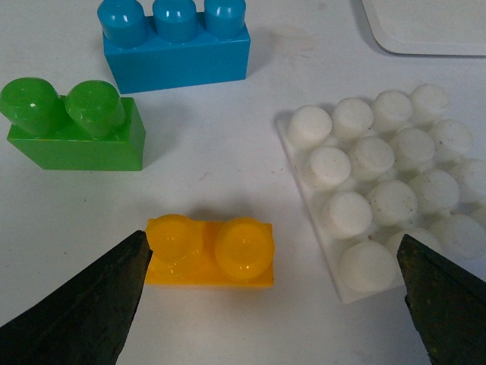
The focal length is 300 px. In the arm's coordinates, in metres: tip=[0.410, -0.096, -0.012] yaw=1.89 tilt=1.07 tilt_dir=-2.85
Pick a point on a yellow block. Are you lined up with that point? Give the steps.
Yellow block: pixel (209, 251)
Spot straight below the gripper: (261, 267)
Offset right in the picture ≈ -0.023 m
Offset up in the picture ≈ 0.010 m
Picture right, in the arm's axes = (cos(yaw), sin(yaw)) = (cos(1.89), sin(1.89)) = (-0.314, 0.949)
Picture up, in the arm's axes = (-sin(yaw), cos(yaw)) = (-0.949, -0.314)
Move = offset right × picture right + offset up × picture up = -0.023 × (-0.314, 0.949) + 0.010 × (-0.949, -0.314) = (-0.002, -0.025) m
New position = tip + move = (0.410, -0.096) + (-0.002, -0.025) = (0.408, -0.121) m
Length of the move = √((-0.002)² + (-0.025)²) = 0.025 m
Lined up (within 0.02 m)? 0.025 ≥ 0.02, so no
